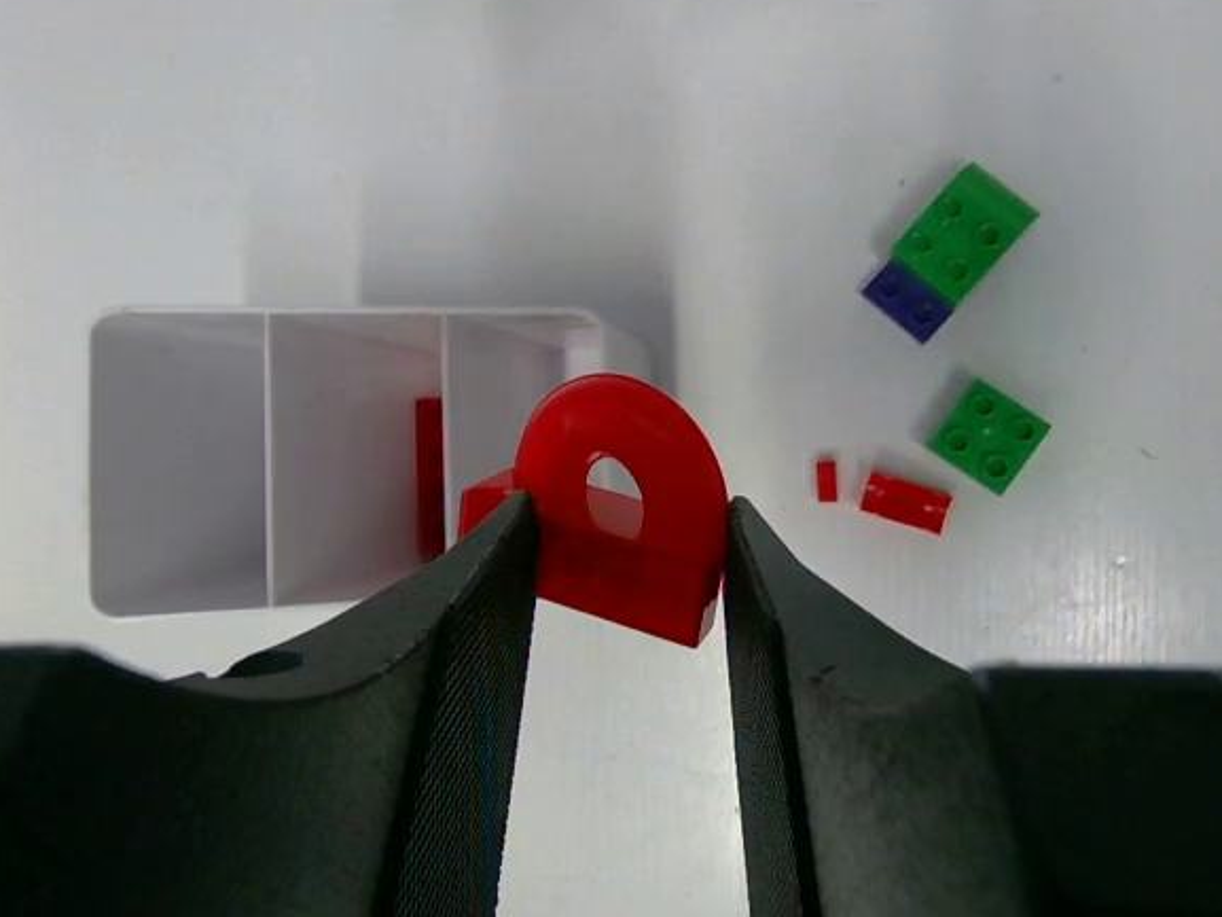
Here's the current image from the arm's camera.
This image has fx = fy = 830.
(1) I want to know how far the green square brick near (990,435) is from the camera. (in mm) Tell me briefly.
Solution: 297 millimeters.
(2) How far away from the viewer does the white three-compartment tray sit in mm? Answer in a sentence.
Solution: That's 313 millimeters.
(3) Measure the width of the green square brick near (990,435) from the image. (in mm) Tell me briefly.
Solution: About 31 millimeters across.
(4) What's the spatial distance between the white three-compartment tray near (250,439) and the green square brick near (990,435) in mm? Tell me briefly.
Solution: About 274 millimeters, straight-line.
